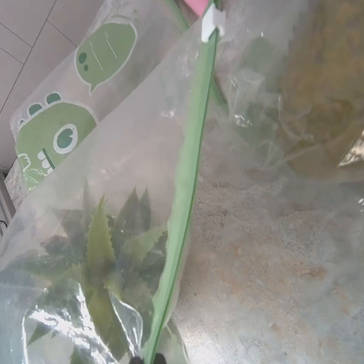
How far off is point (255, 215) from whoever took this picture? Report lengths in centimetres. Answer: About 30.3 cm from the camera.
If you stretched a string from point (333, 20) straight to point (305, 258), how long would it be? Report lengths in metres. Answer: Around 0.181 m.
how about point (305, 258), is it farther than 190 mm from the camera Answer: yes
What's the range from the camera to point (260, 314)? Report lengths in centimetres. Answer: 27.2 cm or so.
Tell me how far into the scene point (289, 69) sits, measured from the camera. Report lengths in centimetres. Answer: Somewhere near 21.9 cm.
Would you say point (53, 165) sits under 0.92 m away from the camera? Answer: yes
